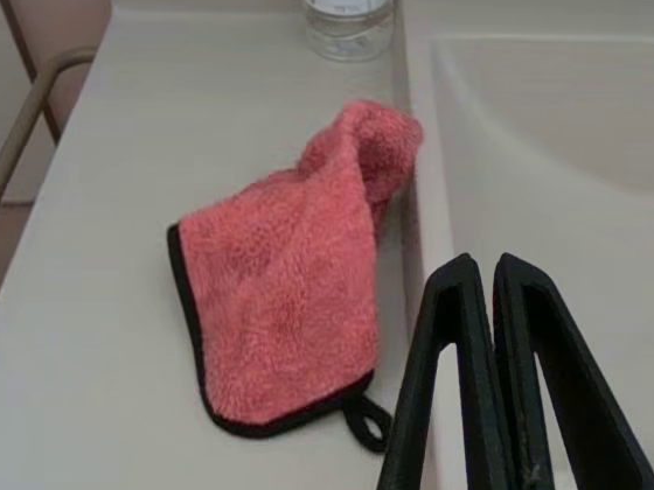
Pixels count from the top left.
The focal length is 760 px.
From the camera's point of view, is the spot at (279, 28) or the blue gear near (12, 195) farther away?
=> not visible
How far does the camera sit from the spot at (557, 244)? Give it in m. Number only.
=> 0.508
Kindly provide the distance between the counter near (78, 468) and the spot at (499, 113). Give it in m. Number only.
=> 0.364
